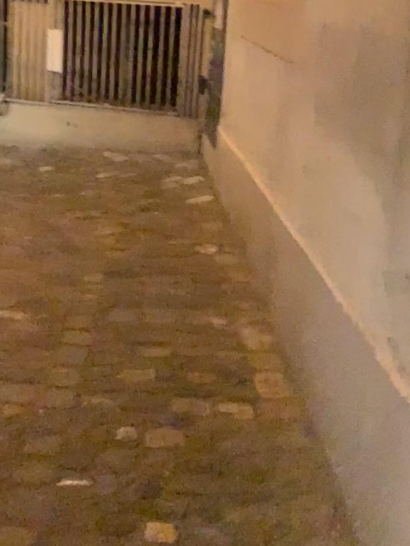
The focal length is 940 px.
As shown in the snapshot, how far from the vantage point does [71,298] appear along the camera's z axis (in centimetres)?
299

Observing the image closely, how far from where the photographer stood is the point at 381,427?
1741mm

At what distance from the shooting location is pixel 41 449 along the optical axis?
2.21 m

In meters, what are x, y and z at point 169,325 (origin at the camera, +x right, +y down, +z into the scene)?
(-0.11, 0.16, 2.84)

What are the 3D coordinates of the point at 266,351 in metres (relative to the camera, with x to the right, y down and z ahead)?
(0.17, 0.22, 2.70)

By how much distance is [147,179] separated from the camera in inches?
172

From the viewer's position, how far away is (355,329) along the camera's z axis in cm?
195

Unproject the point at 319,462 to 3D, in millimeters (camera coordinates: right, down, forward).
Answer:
(257, 424, 2202)

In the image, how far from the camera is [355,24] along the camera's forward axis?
199cm

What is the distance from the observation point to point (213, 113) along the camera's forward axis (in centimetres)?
469

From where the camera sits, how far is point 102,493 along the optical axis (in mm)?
2073

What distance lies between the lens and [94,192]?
163 inches
